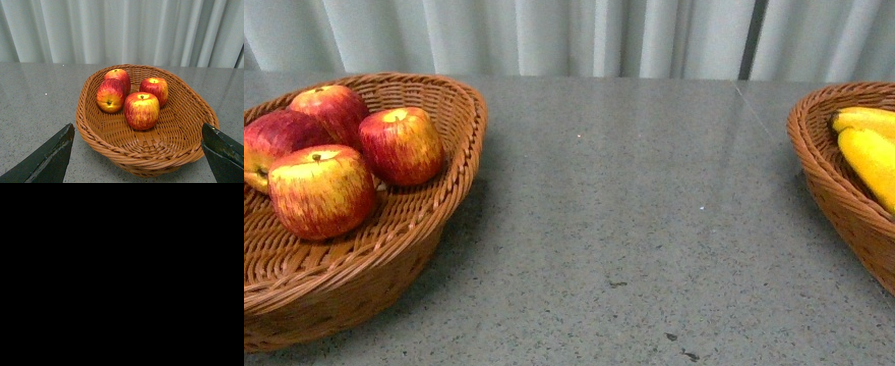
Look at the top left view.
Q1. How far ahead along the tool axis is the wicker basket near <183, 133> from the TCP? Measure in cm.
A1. 13.3 cm

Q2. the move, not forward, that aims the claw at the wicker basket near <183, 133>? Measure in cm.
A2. Right by 10.7 cm, then down by 13.9 cm

